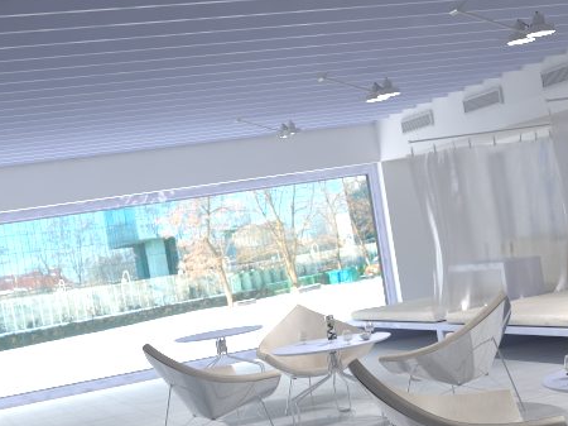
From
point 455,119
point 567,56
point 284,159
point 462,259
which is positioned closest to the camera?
point 567,56

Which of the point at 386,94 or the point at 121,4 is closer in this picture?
the point at 121,4

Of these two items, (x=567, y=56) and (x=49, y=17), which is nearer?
(x=49, y=17)

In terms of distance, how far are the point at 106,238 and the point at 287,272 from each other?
2.36 m

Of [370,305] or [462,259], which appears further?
[370,305]

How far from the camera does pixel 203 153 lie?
12383 millimetres

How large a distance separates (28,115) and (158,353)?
2.49 meters

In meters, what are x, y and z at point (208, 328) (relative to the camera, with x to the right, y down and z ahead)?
(-0.94, 1.45, 14.08)

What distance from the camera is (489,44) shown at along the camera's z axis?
8.42 m

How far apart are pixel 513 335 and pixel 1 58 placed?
5831 mm

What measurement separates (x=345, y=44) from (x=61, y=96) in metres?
1.94

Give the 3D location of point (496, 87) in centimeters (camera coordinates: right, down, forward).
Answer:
(199, -117, 1051)

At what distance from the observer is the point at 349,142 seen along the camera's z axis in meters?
13.0

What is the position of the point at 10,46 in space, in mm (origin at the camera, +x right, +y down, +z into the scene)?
(-1383, -840, 5835)

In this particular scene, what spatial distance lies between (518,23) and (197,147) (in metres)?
6.06

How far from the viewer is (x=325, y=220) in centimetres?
1473

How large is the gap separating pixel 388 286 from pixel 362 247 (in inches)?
70.0

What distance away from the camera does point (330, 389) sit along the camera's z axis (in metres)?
9.12

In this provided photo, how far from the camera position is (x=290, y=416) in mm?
8069

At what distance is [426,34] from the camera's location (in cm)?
745

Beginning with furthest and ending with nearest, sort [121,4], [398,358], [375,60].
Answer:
[375,60], [398,358], [121,4]

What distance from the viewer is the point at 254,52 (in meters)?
7.41

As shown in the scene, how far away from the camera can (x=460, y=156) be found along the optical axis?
33.7 feet
